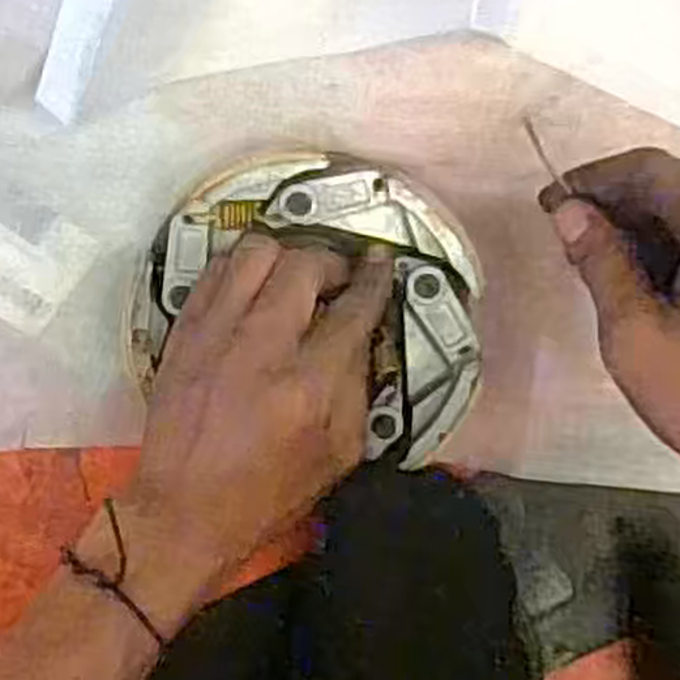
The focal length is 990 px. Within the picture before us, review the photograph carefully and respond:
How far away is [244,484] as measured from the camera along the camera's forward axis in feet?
1.19

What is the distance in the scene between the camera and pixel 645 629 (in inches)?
19.07

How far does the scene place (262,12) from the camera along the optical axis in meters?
0.39

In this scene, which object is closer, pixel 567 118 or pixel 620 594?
pixel 567 118

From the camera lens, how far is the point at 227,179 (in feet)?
1.25

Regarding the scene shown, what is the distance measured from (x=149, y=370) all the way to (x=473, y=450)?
5.83 inches

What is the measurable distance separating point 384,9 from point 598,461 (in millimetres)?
204

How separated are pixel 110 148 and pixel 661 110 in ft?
0.75

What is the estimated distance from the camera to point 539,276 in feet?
1.42

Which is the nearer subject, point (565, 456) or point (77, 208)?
point (77, 208)

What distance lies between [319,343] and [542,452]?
0.419 ft

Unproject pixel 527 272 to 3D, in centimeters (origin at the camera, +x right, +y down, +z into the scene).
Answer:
(7.7, -3.0, 43.5)

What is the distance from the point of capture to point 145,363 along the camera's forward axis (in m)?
0.39

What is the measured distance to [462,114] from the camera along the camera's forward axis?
41.2cm

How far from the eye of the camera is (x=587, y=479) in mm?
442

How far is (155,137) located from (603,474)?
0.23 metres

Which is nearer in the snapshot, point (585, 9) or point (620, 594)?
point (585, 9)

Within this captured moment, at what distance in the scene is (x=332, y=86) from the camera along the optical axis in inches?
15.80

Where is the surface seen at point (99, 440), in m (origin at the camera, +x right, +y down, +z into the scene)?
(-0.104, 0.043, 0.426)

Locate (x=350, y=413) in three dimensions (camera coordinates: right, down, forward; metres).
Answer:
(0.002, 0.026, 0.384)

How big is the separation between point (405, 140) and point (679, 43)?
115 millimetres
